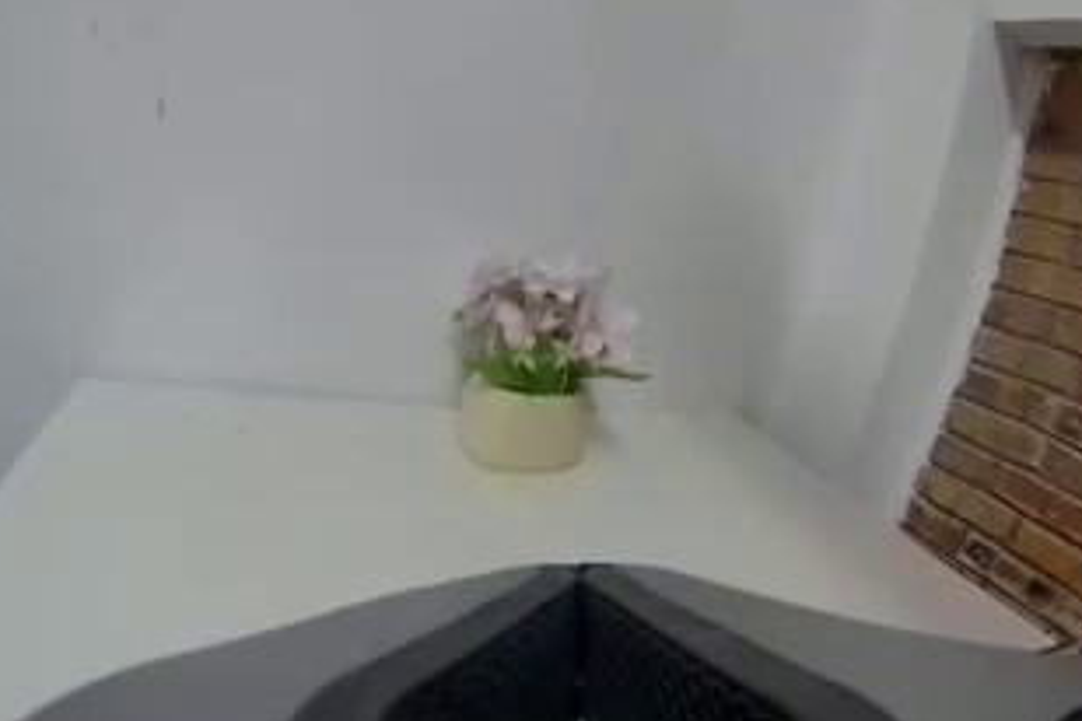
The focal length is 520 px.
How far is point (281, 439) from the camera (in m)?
0.422
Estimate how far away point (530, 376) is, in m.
0.478
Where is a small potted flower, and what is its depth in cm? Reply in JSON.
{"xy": [541, 334], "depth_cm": 45.3}
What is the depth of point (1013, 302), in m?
0.678
